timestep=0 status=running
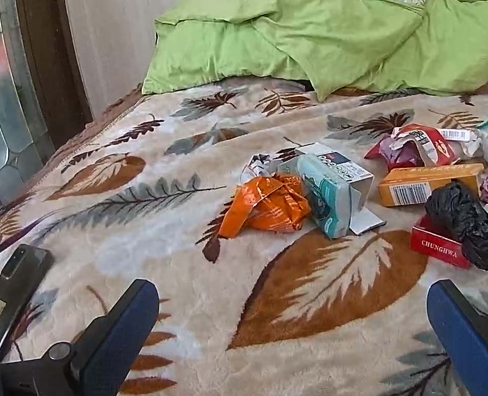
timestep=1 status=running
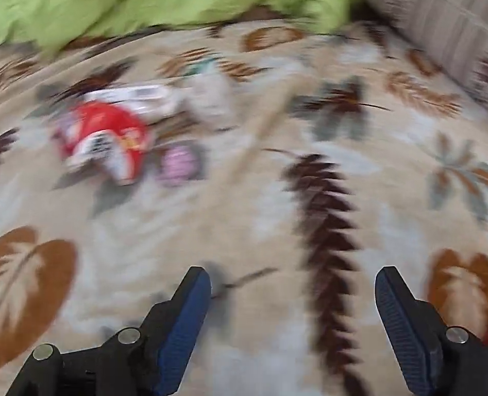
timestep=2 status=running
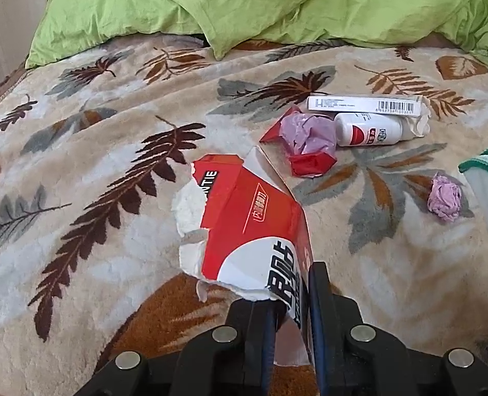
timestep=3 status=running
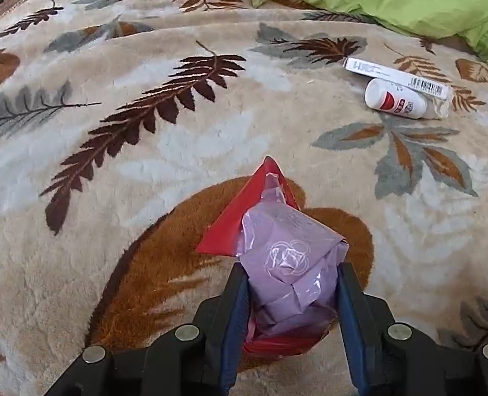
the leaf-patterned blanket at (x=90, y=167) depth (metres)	0.189
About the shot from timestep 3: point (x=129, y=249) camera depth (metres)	0.156
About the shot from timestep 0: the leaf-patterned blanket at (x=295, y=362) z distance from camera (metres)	0.177
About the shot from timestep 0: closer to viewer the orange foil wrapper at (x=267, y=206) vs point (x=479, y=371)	point (x=479, y=371)
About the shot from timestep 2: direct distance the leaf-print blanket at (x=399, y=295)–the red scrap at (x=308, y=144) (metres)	0.133
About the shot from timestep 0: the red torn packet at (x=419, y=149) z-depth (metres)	0.294
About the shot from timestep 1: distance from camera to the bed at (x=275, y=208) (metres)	0.261
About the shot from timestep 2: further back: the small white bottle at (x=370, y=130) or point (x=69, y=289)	small white bottle at (x=370, y=130)
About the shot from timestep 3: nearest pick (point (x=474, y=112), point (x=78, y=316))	point (x=78, y=316)
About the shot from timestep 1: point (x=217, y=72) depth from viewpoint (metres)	0.323
